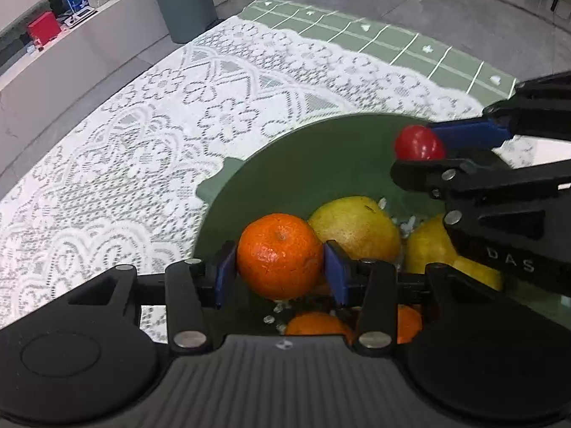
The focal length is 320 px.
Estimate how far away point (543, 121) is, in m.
0.111
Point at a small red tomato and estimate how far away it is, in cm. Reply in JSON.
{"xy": [417, 141], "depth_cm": 16.2}
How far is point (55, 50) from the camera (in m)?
1.010
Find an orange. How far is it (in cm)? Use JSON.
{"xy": [281, 259], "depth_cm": 13.1}
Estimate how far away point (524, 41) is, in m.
1.052
